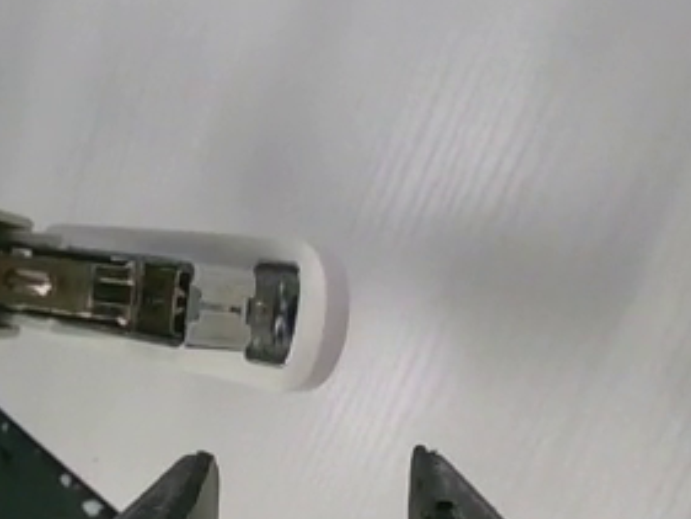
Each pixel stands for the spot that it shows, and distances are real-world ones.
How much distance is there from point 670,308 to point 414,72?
0.106 m

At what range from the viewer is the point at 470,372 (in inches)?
11.18

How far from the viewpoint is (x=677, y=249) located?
0.825ft

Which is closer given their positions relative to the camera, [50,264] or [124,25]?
[50,264]

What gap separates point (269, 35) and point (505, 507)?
0.573 ft

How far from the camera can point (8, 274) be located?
187 mm

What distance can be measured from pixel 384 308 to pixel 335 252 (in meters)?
0.026

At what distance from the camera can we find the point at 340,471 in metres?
0.309

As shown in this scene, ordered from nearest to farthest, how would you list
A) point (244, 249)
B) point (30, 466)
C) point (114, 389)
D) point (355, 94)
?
point (244, 249) < point (355, 94) < point (114, 389) < point (30, 466)

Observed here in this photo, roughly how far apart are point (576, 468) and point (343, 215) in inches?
4.28

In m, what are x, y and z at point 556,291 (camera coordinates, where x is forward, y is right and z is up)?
(0.270, 0.059, -0.009)

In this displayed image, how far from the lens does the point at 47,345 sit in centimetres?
39.6

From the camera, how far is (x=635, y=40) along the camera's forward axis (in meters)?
0.261

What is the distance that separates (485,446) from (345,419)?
0.165 ft

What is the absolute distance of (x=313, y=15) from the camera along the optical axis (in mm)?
324

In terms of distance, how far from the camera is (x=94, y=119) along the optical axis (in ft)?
1.262

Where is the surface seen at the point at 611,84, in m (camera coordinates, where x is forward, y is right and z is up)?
(0.265, 0.072, 0.047)

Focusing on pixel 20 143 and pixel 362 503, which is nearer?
pixel 362 503

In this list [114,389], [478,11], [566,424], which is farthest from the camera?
[114,389]

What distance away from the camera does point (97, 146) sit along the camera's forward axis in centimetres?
38.3

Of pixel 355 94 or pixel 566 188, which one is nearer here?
pixel 566 188

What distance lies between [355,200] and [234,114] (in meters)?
0.061

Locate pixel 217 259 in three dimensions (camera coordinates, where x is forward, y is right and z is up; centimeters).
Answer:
(17.7, -2.3, 0.0)
